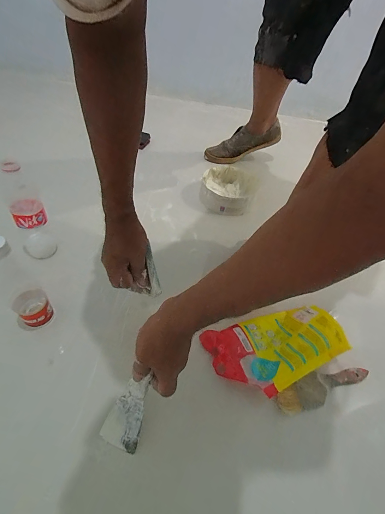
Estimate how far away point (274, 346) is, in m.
0.479
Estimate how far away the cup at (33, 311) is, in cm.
50.8
